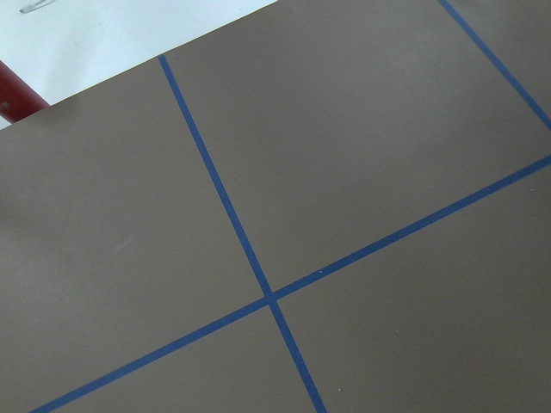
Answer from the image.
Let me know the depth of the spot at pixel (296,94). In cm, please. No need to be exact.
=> 55 cm
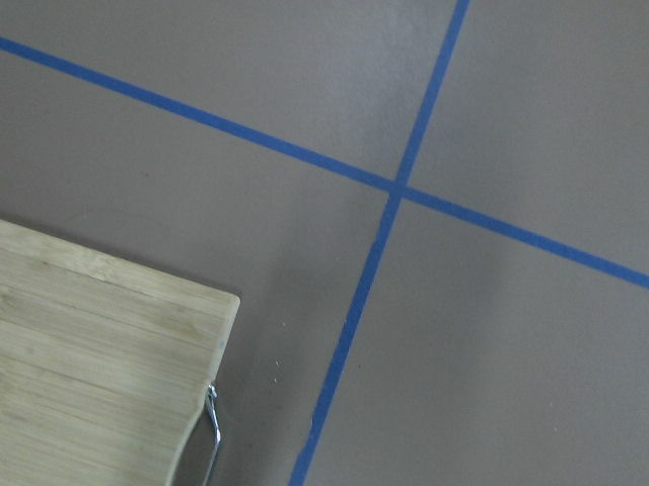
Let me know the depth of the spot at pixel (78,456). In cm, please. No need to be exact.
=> 32 cm
